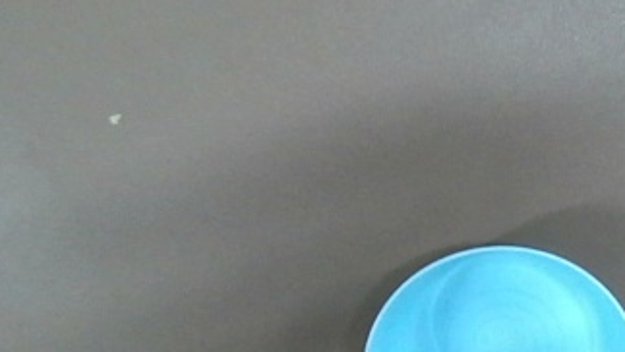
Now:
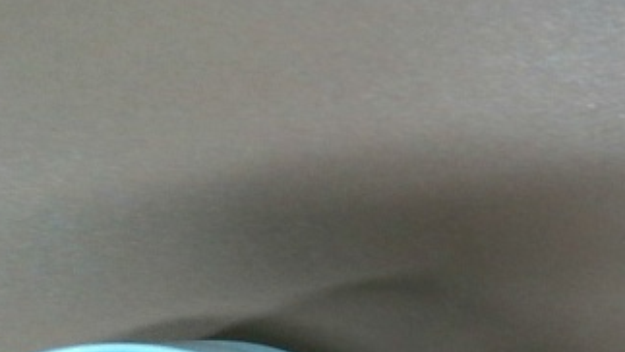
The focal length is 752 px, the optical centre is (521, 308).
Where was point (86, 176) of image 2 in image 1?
[413, 160]
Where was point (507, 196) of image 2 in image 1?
[623, 146]
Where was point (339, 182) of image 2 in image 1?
[541, 148]
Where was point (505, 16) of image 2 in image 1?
[616, 59]
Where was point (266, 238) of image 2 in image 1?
[506, 180]
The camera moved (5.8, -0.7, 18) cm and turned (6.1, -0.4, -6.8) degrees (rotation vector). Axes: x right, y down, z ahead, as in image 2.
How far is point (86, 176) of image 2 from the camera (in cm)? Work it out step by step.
Same point in image 1: (413, 160)
Lens distortion: small
Corrected for the turn = (413, 160) rotated by (-6.1, 0.4, 6.8) degrees = (433, 231)
Shift in x = 433 − 86 = 347 px
Pixels from centre = 433 − 521 = -88 px
Depth = (focal length × move right − pixels from centre × move ahead) ÷ shift = (752 × 5.8 − (-88) × 18) ÷ 347 = (4361.6 − (-1584)) ÷ 347 = 5945.6 ÷ 347 = 17.1 cm
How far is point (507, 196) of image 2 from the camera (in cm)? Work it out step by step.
Same point in image 1: (623, 146)
Lens distortion: small
Corrected for the turn = (623, 146) rotated by (-6.1, 0.4, 6.8) degrees = (640, 241)
Shift in x = 640 − 507 = 133 px
Pixels from centre = 640 − 521 = 119 px
Depth = (focal length × move right − pixels from centre × move ahead) ÷ shift = (752 × 5.8 − 119 × 18) ÷ 133 = (4361.6 − 2142) ÷ 133 = 2219.6 ÷ 133 = 16.7 cm
